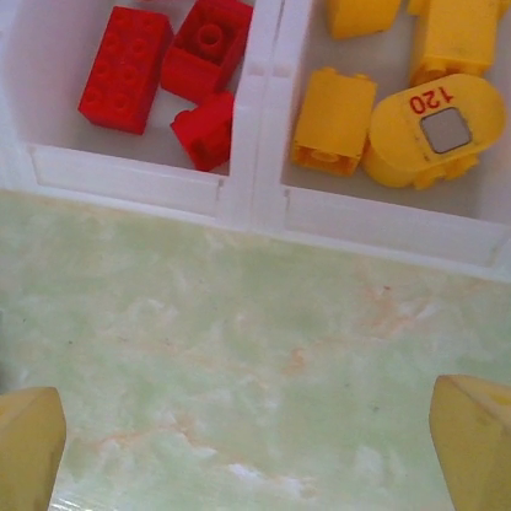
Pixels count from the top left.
(1) What width must the gripper clear to close on the small red rectangular plastic brick at (117,100)?
Solution: About 3.4 centimeters across.
(2) How long is the small red rectangular plastic brick at (117,100) at its longest point?
Solution: It measures roughly 6.5 centimeters.
(3) Depth reading at the small red rectangular plastic brick at (117,100)?
Solution: Estimated at 24.6 centimeters.
